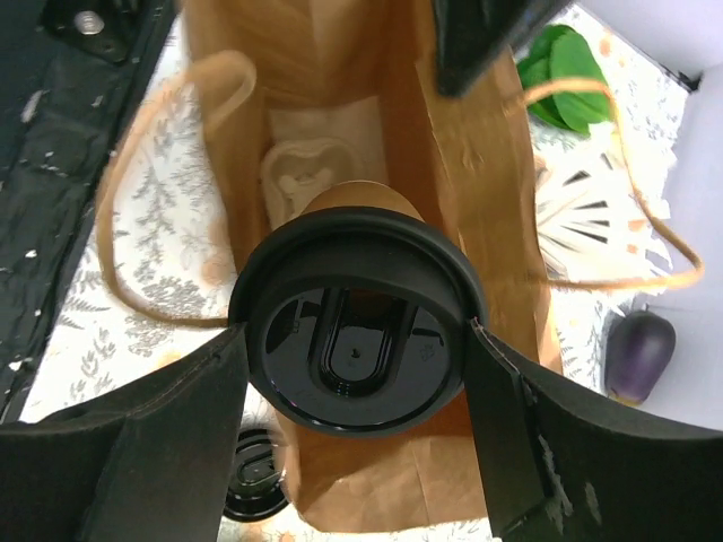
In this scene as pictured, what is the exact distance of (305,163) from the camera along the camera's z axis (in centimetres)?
46.0

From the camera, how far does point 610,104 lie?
0.553 metres

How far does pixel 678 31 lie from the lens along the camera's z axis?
665 mm

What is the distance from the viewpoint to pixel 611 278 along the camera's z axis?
39.6cm

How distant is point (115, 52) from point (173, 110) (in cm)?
6.8

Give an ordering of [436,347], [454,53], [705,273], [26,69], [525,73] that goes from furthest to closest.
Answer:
[705,273], [525,73], [26,69], [454,53], [436,347]

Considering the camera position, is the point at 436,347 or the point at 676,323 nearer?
the point at 436,347

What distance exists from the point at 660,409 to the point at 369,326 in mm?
642

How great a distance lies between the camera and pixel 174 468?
0.086 metres

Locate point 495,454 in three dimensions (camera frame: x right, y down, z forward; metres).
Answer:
(0.034, 0.045, 0.112)

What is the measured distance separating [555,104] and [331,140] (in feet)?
0.934

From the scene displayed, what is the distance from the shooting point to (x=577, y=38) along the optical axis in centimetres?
53.1

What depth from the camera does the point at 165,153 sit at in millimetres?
425

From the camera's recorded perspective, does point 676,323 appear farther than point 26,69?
Yes

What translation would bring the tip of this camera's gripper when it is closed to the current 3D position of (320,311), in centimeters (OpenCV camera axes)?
(-1.1, -0.8, -1.2)

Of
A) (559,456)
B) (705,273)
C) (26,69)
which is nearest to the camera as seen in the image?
(559,456)

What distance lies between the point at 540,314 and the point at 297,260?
0.113 m

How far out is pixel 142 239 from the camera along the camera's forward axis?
42.0 cm

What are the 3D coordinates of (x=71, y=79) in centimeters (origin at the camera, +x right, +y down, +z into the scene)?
(-26.1, -17.7, 39.5)

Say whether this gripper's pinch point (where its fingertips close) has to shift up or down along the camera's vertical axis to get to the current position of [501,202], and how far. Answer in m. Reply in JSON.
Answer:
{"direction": "up", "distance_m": 0.052}

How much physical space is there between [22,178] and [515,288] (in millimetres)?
421

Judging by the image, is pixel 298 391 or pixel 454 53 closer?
pixel 298 391

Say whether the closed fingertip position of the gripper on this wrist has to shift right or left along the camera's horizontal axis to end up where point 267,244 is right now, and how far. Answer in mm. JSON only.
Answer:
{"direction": "left", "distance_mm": 28}

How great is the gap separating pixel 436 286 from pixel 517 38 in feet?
0.360

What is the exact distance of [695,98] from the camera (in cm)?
71.0

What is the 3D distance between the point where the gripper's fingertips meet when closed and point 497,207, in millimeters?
94

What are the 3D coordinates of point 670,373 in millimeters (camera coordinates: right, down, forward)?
(432, 136, 614)
